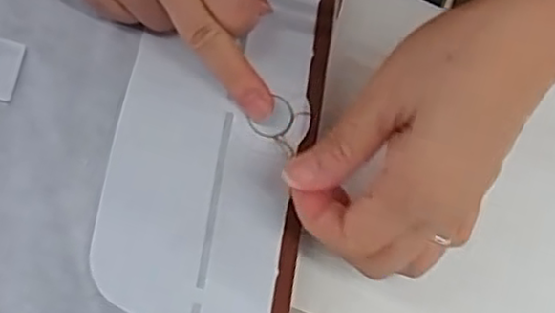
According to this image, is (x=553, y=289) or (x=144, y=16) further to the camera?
(x=553, y=289)

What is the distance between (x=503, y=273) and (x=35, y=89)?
0.254m

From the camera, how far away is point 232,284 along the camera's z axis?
32.1 centimetres

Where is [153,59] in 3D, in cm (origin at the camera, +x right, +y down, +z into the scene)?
(-6.5, -5.0, 33.9)

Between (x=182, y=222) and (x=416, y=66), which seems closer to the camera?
(x=416, y=66)

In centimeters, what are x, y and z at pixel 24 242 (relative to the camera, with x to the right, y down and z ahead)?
(-12.0, 4.2, 30.5)

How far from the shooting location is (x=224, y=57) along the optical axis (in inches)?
12.22

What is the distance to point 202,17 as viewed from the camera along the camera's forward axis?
0.304 m

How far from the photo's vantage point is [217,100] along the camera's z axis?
12.93 inches

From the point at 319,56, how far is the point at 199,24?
2.67 inches

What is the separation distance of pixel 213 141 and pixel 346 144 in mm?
67

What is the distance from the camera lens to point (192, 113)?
0.327 meters

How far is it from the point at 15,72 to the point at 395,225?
0.197 m

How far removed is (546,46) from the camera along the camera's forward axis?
0.279 metres

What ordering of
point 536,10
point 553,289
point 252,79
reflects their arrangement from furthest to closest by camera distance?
point 553,289 → point 252,79 → point 536,10

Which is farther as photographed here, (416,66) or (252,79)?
(252,79)

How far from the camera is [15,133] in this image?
0.317 metres

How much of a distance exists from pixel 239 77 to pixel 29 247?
0.129 m

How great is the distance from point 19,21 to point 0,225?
0.353ft

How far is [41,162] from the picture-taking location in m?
0.315

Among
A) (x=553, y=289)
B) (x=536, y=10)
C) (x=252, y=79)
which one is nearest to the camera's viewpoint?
(x=536, y=10)

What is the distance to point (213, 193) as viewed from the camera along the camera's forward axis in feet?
1.051

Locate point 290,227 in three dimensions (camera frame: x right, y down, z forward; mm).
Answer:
(5, 33, 329)
